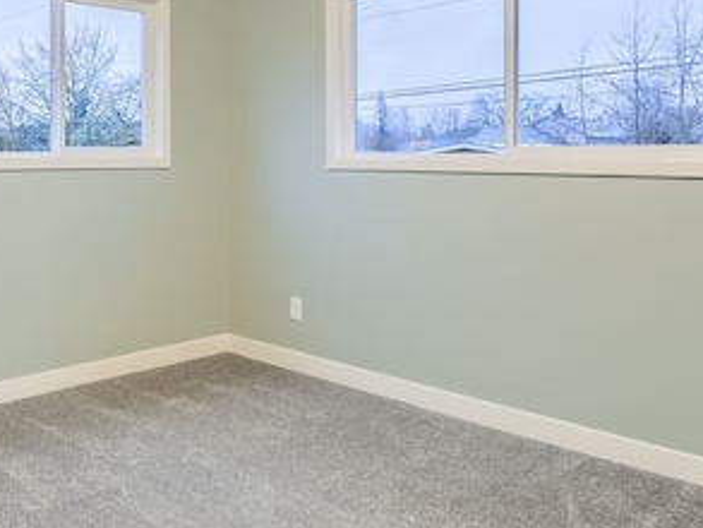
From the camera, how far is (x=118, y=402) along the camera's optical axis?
344 centimetres

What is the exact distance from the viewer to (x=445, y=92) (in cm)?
360

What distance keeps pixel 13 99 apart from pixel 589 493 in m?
2.87

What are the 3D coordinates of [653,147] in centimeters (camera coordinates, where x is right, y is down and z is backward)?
(110, -45, -307)

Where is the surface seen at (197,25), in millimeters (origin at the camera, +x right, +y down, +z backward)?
(-860, -1345, -4026)

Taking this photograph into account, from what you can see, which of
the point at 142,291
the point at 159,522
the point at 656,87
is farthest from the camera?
the point at 142,291

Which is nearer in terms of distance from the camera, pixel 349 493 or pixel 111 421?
pixel 349 493

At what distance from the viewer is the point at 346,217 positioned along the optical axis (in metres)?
3.85

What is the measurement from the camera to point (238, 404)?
3.52 metres

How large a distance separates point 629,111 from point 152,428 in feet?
7.53

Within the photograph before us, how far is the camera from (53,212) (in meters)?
3.44

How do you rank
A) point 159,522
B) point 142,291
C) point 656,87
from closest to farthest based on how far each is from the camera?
point 159,522 < point 656,87 < point 142,291

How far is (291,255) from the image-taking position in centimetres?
410

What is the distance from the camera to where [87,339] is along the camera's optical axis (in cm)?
367

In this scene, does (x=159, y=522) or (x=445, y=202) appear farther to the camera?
(x=445, y=202)

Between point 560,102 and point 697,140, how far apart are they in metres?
0.52

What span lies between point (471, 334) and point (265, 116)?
1602 mm

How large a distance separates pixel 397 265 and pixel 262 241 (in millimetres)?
882

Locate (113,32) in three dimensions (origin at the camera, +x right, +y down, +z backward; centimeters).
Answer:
(-126, -123, -372)

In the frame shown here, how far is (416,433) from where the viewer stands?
3320 millimetres

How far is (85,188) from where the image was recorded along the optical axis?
11.7 feet

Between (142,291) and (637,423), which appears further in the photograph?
(142,291)

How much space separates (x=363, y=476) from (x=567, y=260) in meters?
1.18
